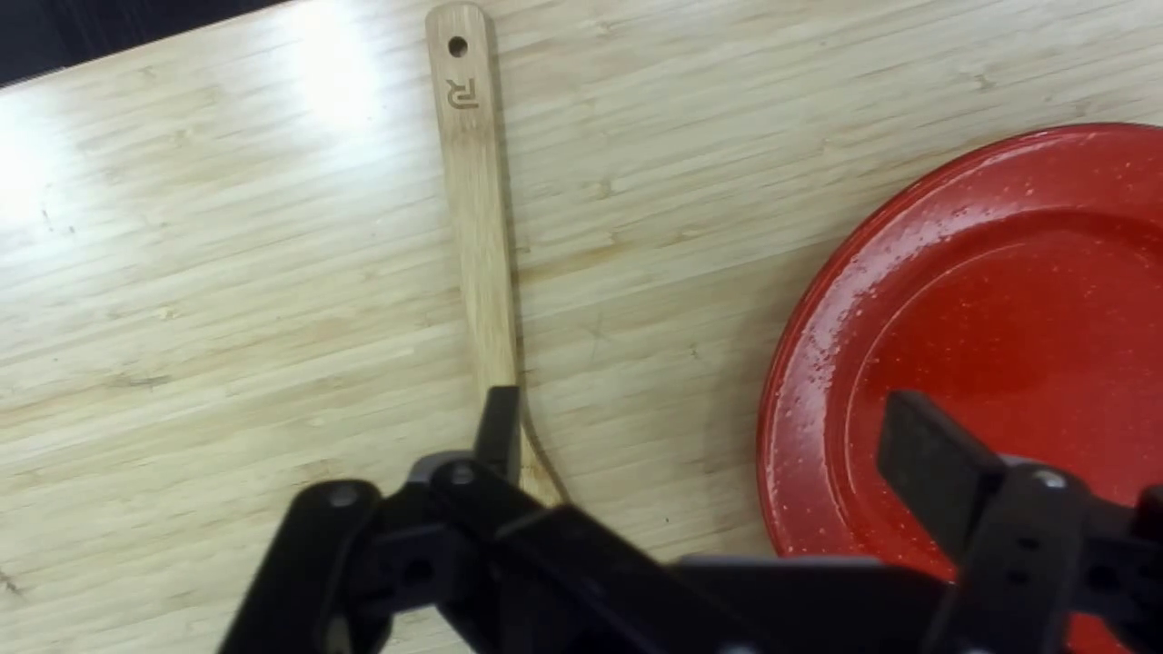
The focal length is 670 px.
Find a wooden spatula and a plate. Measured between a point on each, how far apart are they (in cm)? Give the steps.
Wooden spatula: pixel (486, 278), depth ≈ 28.0 cm
Plate: pixel (983, 301), depth ≈ 29.2 cm
Gap in the image plane ≈ 21.6 cm
Depth gap = 29.2 - 28.0 = 1.2 cm
Straight-line distance = sqrt(gap in the image plane^2 + depth gap^2) = sqrt(21.6^2 + 1.2^2) = 21.6 cm
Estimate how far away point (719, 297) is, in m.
0.295
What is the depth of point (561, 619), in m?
0.087
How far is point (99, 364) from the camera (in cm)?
29.8
